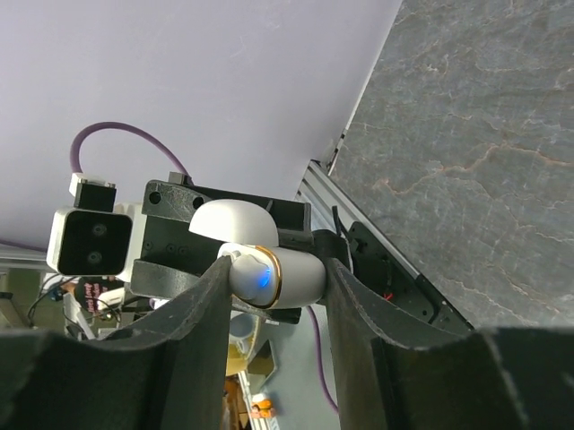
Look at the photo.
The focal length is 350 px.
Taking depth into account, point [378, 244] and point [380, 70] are 284 millimetres apart.
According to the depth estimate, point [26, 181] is 570 millimetres from the camera.
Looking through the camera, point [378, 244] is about 505 millimetres away.
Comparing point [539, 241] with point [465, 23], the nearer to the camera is point [539, 241].
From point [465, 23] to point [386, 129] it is 165 millimetres.
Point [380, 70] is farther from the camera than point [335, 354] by 497 millimetres.
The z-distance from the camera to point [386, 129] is 536 millimetres.
